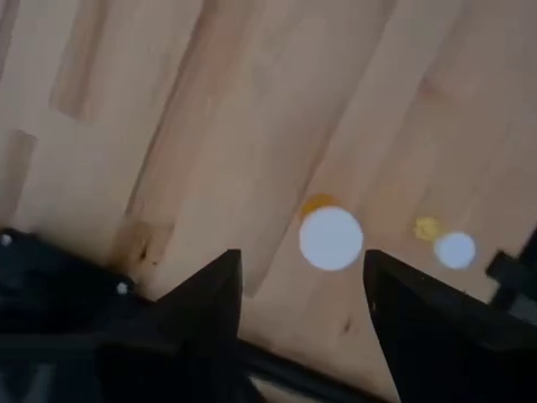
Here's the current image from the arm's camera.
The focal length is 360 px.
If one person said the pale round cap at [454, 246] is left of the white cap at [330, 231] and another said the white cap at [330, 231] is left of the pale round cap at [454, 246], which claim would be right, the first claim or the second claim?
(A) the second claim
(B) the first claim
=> A
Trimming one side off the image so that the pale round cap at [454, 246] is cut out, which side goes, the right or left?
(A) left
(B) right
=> B
